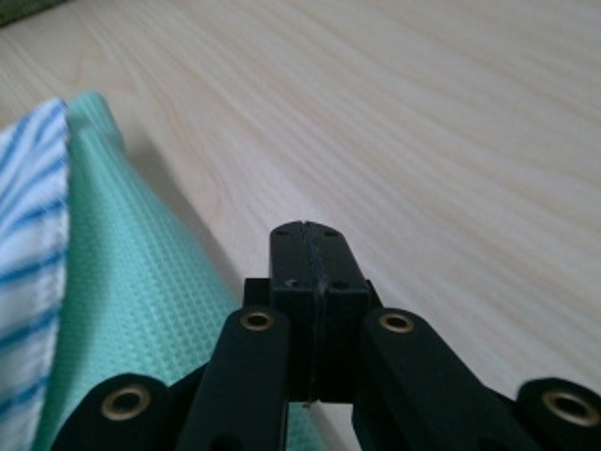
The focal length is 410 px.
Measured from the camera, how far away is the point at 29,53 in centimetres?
23.0

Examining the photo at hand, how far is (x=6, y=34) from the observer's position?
0.242 metres

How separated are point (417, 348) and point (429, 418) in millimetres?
15

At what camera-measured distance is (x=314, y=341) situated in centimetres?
7.6

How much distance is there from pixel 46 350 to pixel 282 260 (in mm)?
69

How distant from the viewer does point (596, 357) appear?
0.132 meters

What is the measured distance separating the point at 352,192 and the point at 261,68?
0.093 meters

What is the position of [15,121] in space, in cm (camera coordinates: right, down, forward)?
(-14.7, -5.4, 19.6)

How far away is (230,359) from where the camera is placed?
0.197 ft

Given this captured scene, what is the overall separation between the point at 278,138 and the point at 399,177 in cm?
5.5

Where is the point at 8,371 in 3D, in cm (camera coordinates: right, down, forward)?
(-7.2, 3.6, 9.4)

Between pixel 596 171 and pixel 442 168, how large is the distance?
58mm

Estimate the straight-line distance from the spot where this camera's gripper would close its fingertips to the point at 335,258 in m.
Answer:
0.028

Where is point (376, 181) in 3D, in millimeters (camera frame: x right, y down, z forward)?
(31, -18, 171)

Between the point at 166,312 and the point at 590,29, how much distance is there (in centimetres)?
25.5

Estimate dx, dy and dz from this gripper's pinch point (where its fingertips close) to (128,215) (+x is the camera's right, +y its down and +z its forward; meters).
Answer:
(-0.053, -0.010, 0.013)

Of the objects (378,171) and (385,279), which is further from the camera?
(378,171)

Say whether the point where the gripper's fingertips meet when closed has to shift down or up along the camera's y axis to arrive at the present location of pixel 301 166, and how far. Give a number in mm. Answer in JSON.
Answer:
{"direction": "up", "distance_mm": 32}

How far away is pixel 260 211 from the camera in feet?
0.534

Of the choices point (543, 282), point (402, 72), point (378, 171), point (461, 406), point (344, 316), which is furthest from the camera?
point (402, 72)

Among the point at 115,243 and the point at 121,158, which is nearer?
the point at 115,243

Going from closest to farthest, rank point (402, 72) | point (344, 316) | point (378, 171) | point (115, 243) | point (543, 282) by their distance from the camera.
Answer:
point (344, 316) < point (115, 243) < point (543, 282) < point (378, 171) < point (402, 72)

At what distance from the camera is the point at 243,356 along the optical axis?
0.201ft

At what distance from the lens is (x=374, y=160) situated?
0.581ft

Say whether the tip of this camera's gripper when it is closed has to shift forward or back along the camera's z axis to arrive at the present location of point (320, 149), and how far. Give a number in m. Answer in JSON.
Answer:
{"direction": "forward", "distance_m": 0.068}

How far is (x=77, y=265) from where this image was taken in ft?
0.388

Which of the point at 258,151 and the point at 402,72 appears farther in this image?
the point at 402,72
